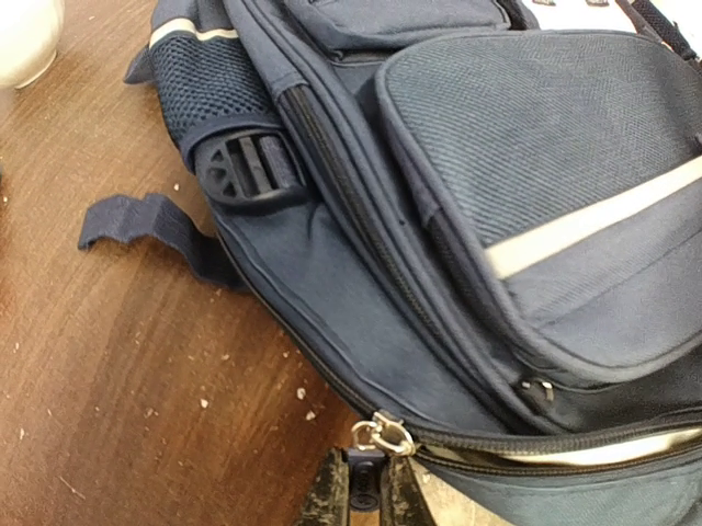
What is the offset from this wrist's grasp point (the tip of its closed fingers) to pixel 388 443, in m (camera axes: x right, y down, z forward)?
(0.006, -0.011, -0.008)

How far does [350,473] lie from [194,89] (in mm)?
151

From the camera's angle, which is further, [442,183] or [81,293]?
[81,293]

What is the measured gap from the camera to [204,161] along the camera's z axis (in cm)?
12.5

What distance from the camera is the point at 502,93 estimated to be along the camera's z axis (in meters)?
0.12

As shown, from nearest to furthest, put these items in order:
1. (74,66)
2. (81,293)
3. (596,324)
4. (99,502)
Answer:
1. (596,324)
2. (99,502)
3. (81,293)
4. (74,66)

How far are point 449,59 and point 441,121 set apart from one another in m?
0.04

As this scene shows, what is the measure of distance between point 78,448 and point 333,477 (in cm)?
14.1

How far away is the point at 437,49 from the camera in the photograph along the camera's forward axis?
12.8cm

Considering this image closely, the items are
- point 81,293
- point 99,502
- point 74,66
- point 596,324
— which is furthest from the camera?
point 74,66

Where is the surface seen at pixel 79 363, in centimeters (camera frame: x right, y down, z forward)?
(-13.6, 4.3, 14.0)

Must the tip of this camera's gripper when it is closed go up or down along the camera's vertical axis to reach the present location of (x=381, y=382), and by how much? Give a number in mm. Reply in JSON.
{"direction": "up", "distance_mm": 22}

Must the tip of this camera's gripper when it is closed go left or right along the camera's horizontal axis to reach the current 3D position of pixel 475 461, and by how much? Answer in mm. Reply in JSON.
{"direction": "right", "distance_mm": 31}

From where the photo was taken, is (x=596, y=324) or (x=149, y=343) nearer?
(x=596, y=324)

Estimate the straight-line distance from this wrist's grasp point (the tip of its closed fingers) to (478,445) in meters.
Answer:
0.03

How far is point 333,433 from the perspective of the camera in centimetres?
13.7

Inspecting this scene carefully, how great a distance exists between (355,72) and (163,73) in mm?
86

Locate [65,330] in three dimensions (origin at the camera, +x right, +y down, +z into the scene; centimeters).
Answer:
(-15.0, 2.8, 14.5)

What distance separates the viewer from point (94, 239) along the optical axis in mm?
160

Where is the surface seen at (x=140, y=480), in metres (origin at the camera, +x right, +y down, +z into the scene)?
(-0.096, 0.090, 0.125)

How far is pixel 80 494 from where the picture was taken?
0.388 feet

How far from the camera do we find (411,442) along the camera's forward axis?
8.5cm

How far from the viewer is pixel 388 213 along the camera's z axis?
0.360 ft

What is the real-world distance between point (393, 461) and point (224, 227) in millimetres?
98

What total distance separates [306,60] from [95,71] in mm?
220

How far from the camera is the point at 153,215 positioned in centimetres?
15.6

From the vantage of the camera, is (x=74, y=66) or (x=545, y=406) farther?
(x=74, y=66)
